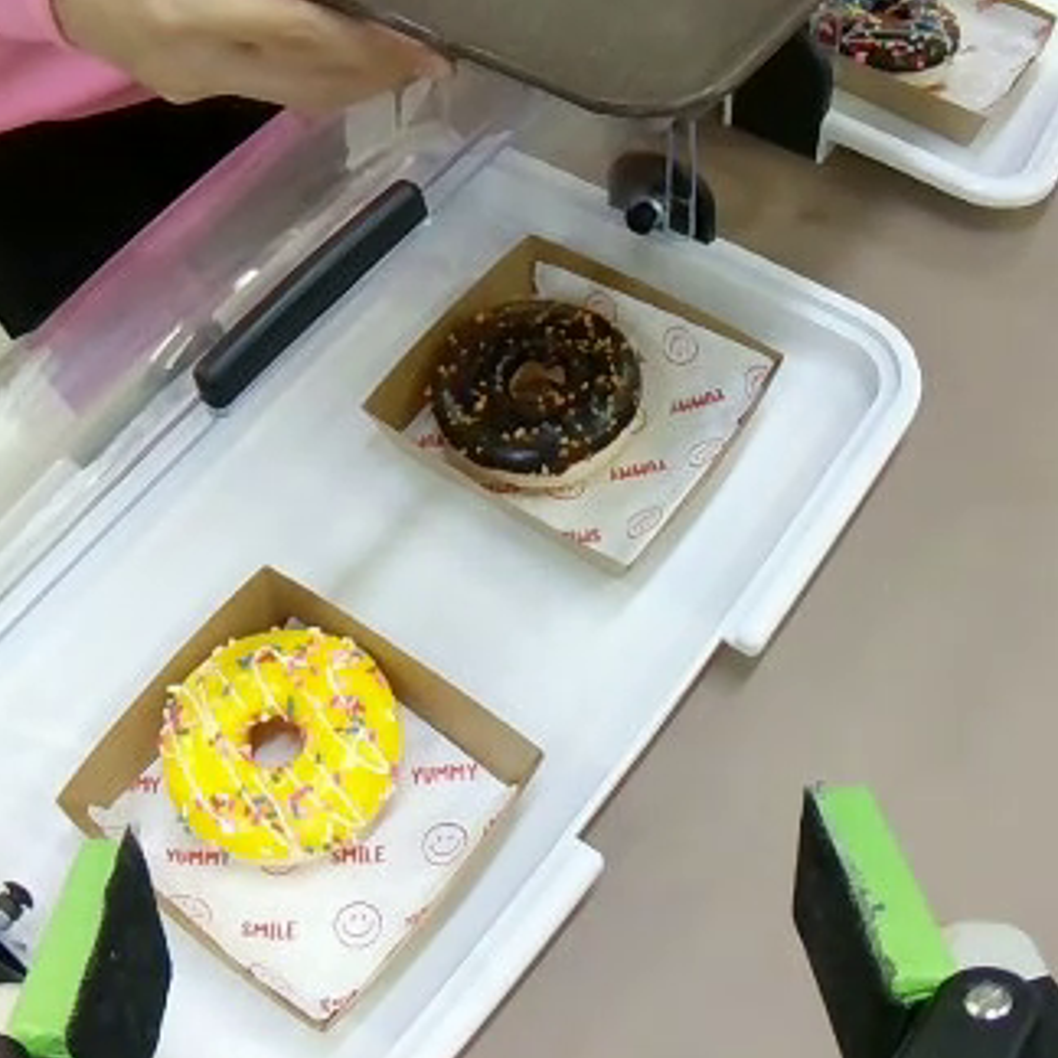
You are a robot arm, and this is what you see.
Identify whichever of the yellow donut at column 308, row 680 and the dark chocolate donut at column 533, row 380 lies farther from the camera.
the dark chocolate donut
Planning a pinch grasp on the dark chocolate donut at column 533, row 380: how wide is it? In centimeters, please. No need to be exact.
approximately 9 centimeters
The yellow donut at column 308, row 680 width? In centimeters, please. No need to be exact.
approximately 9 centimeters
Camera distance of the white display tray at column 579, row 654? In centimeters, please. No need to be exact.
approximately 47 centimeters
